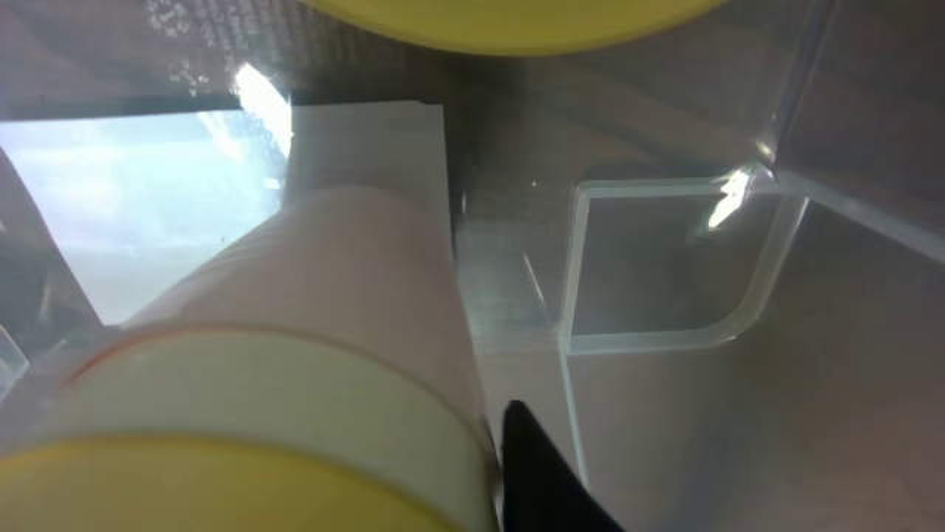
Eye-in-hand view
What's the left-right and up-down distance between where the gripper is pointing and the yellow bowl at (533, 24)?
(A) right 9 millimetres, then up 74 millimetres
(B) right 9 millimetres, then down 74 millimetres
(A)
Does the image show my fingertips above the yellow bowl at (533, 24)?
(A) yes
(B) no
(B)
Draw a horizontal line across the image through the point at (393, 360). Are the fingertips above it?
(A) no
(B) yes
(A)
